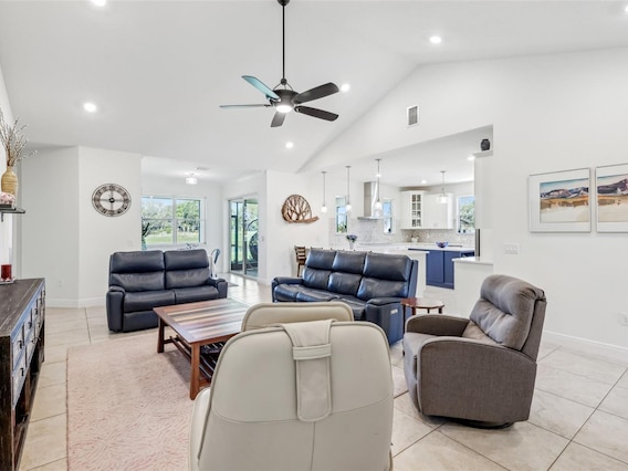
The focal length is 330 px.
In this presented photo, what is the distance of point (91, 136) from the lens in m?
5.36

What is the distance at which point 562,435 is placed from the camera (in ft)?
6.85

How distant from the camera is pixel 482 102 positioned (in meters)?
4.27

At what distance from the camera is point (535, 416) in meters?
2.30

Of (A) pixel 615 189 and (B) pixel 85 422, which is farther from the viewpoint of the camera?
(A) pixel 615 189

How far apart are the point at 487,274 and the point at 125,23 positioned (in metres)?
5.16

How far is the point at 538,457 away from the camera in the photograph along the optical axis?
1.89 meters

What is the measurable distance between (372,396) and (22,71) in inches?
209

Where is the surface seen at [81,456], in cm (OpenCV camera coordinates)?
(-135, 128, 192)

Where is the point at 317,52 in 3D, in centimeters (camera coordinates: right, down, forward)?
(5, -249, 450)

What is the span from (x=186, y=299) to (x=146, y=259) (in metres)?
0.90

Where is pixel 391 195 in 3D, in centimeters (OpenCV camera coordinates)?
(226, -117, 956)

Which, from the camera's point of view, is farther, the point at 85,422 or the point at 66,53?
the point at 66,53

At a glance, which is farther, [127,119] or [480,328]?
[127,119]

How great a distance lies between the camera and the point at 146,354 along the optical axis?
343 centimetres

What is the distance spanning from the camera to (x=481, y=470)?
5.85 ft

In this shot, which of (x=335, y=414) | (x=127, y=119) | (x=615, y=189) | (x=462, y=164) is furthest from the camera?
(x=462, y=164)

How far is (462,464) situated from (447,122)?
13.7ft

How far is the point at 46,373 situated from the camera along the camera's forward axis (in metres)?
2.99

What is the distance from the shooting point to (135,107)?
492 centimetres

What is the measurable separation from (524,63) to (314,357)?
4.49m

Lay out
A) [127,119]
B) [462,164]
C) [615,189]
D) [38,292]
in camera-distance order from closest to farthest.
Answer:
[38,292]
[615,189]
[127,119]
[462,164]

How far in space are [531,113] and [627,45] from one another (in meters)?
0.92
